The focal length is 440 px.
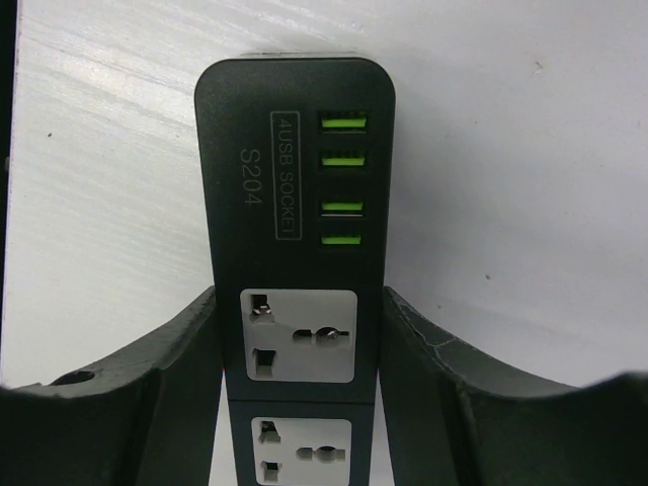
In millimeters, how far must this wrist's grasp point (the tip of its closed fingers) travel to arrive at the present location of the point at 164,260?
53

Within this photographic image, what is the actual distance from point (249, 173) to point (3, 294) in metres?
0.129

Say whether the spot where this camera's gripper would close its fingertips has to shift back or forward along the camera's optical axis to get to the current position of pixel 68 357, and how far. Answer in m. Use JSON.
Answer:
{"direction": "forward", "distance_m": 0.031}

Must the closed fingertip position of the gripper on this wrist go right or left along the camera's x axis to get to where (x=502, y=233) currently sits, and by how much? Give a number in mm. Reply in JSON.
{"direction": "right", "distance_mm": 69}

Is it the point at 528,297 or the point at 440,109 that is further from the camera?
the point at 528,297

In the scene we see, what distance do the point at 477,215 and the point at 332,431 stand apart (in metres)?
0.087

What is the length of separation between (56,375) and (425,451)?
17.4 centimetres

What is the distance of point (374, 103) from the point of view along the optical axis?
10.5 centimetres

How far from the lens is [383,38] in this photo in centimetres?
12.8

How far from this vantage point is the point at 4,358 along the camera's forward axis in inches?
7.16

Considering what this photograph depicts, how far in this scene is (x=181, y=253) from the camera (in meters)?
0.158

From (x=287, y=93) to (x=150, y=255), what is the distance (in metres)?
0.088

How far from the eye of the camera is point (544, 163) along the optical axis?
5.59 inches

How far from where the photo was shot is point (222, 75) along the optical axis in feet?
0.336

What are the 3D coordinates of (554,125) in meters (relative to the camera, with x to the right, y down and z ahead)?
(0.071, -0.036, 0.137)

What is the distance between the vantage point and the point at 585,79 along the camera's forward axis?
131mm

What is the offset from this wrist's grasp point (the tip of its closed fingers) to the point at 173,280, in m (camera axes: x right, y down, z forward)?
(-0.049, -0.003, 0.014)

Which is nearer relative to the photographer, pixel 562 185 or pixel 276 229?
pixel 276 229

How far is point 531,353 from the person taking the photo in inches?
6.82

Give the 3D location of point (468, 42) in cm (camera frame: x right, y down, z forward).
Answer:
(4.1, -5.8, 12.8)

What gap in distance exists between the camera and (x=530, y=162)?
14.2 cm

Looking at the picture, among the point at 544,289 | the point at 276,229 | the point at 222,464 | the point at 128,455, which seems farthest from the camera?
the point at 222,464

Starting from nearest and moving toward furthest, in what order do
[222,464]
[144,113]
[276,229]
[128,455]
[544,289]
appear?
[128,455] → [276,229] → [144,113] → [544,289] → [222,464]

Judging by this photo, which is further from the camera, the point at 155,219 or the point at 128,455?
the point at 155,219

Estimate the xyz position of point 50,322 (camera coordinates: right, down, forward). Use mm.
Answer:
(-112, 33, 173)

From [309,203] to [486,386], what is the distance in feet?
0.208

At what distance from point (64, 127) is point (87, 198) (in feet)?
0.082
